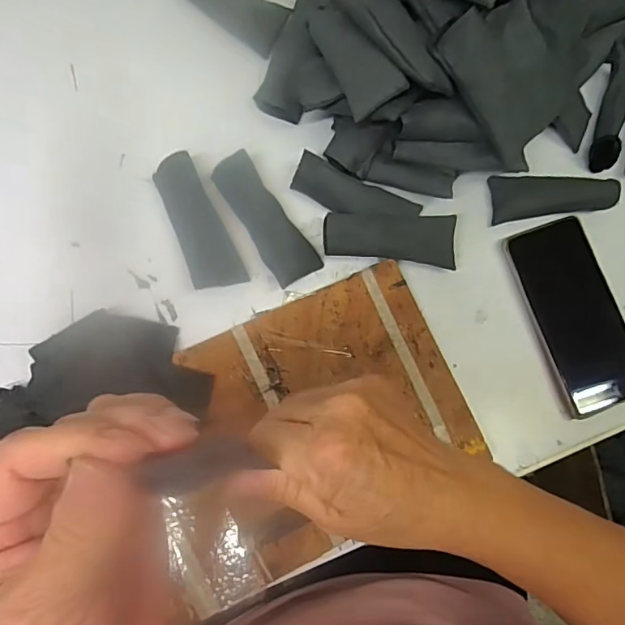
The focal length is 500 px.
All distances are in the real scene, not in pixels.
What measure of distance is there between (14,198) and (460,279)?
0.350 metres

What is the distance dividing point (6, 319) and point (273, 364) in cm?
19.6

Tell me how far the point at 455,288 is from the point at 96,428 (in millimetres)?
320

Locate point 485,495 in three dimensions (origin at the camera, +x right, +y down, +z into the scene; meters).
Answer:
(0.080, 0.085, 0.217)

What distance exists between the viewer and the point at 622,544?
0.748 ft

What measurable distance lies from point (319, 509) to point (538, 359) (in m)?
0.269

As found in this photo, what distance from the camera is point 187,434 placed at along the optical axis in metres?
0.155

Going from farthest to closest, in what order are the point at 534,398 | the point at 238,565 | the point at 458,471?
1. the point at 534,398
2. the point at 238,565
3. the point at 458,471

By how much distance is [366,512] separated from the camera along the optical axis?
20.0 cm

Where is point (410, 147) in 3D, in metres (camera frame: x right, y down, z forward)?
(0.077, -0.126, 0.395)

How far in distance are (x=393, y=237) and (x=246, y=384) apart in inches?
6.23

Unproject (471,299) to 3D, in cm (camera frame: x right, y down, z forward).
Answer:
(13.2, -1.0, 40.6)

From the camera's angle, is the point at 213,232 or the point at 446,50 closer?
the point at 446,50

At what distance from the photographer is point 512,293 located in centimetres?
40.5

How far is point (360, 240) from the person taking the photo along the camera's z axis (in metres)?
0.387

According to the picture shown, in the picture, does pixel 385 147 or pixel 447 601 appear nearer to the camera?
pixel 447 601

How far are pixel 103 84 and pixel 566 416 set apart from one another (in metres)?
0.458

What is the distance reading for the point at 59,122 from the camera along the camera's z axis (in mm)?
421

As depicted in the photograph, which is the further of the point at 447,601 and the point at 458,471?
the point at 447,601

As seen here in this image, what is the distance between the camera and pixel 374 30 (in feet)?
1.180

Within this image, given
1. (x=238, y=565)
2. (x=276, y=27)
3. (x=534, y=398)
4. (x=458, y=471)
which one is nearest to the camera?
(x=458, y=471)

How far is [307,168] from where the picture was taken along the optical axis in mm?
395

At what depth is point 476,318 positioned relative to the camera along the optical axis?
1.331 feet
